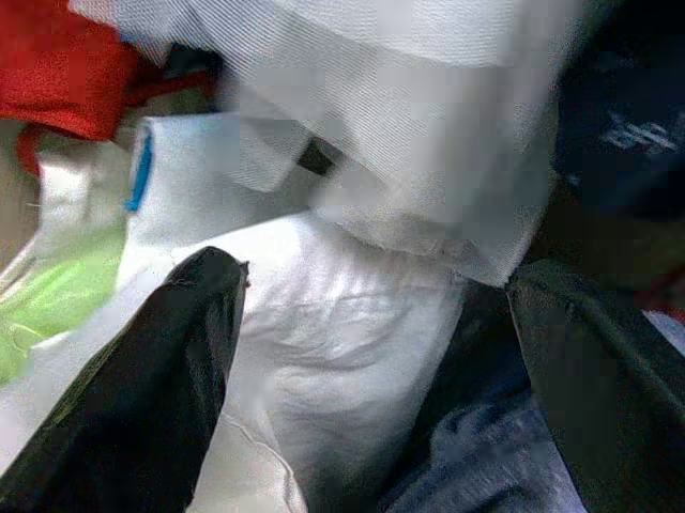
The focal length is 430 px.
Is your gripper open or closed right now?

It is open.

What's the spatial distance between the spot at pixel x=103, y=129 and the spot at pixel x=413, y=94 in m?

0.130

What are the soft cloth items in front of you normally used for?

They look like garments, which are normally worn on the body.

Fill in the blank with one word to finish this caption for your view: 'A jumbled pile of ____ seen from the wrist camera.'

Clothes

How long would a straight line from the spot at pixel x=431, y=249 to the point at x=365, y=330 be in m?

0.075

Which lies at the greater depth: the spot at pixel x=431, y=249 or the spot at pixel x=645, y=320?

spot at pixel x=431, y=249

